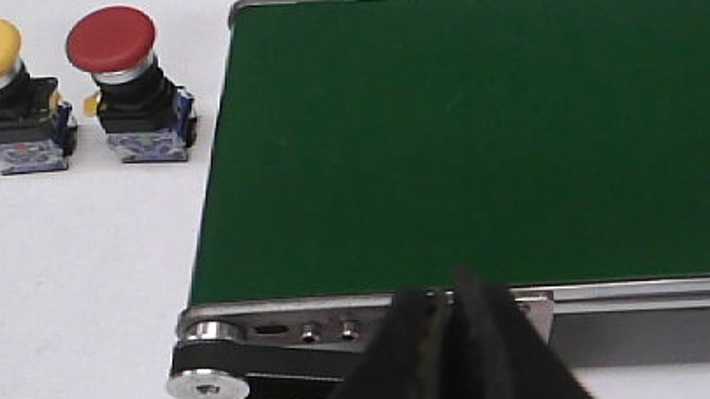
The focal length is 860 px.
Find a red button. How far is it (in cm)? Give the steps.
Pixel: (111, 39)
Edge pixels: (68, 42), (154, 35)
Span in pixels = sqrt((154 - 68)**2 + (42 - 35)**2) = 86 px
Physical span ~ 3.7 cm
Depth = focal length * physical span / span in pixels = 860 * 3.7 / 86 = 37.0 cm
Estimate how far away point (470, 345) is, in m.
0.103
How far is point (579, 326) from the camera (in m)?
0.367
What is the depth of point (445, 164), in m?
0.337
